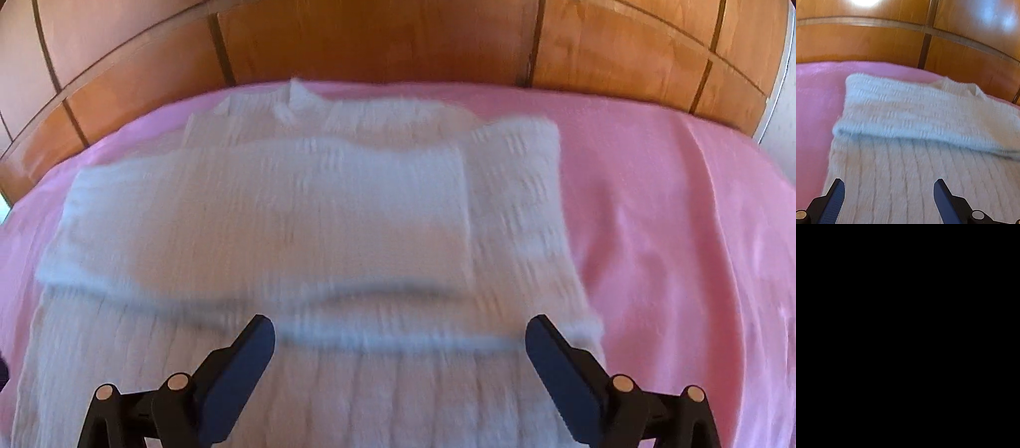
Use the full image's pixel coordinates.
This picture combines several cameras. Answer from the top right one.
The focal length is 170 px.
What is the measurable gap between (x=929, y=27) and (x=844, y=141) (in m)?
0.378

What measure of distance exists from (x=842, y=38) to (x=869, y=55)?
3.57 inches

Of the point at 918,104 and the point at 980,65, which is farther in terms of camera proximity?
the point at 980,65

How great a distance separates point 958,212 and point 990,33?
0.512m

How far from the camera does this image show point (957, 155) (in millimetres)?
211

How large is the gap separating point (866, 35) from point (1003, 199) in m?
0.458

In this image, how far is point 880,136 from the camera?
0.691 ft

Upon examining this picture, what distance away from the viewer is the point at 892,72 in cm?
39.3

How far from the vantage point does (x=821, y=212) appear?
6.3 cm

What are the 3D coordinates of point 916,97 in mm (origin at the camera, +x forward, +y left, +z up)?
(263, -14, 23)

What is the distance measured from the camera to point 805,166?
161 millimetres

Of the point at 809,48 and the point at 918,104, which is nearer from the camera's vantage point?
the point at 918,104

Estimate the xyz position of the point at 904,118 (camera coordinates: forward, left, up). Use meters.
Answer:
(0.217, 0.004, -0.009)

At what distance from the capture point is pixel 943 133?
0.218 metres

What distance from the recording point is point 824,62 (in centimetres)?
38.9

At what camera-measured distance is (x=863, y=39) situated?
1.359ft
